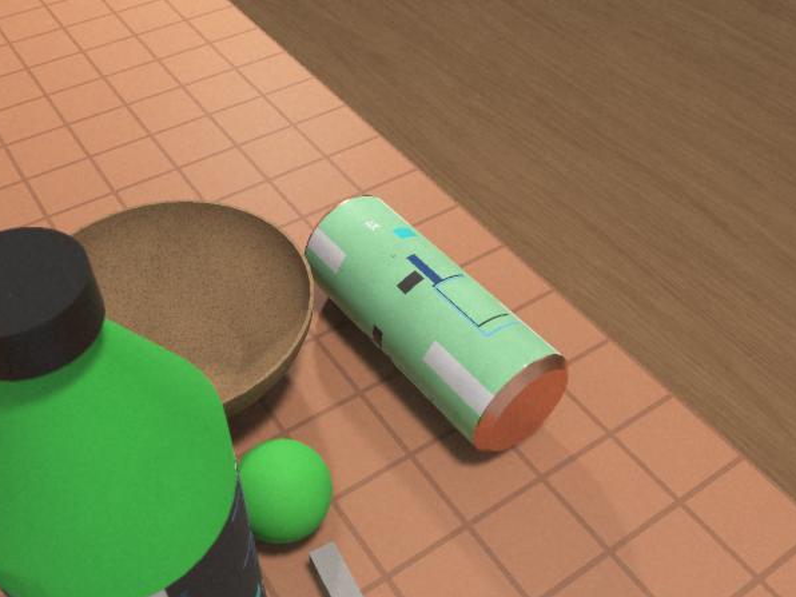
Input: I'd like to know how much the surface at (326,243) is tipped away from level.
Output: 49 degrees
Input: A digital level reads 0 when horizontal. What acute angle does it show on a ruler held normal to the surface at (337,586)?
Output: 89 degrees
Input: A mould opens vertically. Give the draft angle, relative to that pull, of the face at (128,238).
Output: 26 degrees
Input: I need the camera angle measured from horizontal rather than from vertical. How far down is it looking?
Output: 47 degrees
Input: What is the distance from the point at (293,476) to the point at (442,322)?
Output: 90 millimetres
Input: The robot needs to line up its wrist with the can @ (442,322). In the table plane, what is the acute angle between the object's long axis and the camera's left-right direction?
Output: 52 degrees
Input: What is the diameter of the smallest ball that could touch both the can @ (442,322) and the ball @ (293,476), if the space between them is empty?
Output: 55 millimetres
